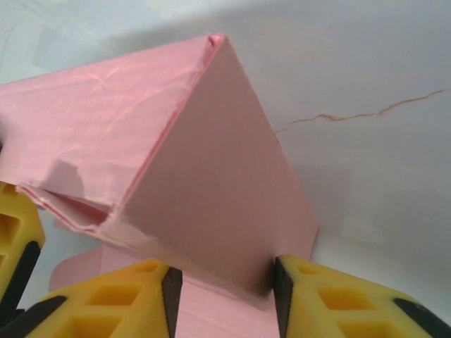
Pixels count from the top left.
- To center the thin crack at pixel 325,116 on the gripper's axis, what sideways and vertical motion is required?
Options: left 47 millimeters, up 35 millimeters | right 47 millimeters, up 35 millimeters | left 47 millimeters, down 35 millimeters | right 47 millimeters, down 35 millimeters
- right 47 millimeters, up 35 millimeters
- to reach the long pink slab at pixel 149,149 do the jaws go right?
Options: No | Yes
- No
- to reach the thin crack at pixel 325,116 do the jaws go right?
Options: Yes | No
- Yes
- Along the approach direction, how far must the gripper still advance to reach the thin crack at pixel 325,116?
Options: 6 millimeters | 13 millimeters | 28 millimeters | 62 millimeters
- 62 millimeters
